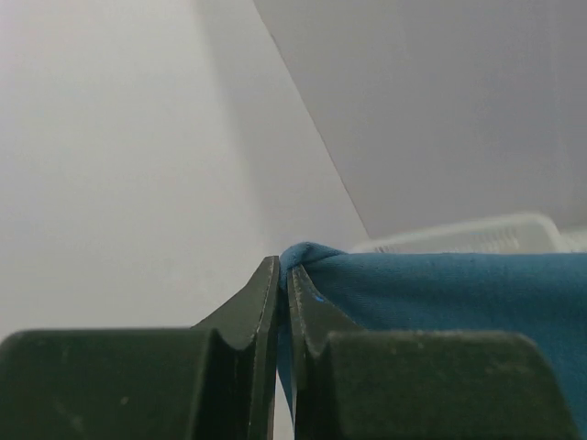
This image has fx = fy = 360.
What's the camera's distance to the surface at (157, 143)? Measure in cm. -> Roughly 36.7 cm.
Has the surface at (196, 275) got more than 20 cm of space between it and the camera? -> yes
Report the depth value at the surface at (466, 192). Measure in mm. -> Estimated at 696 mm.
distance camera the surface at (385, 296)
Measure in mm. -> I'd say 148 mm.
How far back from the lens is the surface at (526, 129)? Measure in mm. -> It's roughly 585 mm from the lens.
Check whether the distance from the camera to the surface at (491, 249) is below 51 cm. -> no
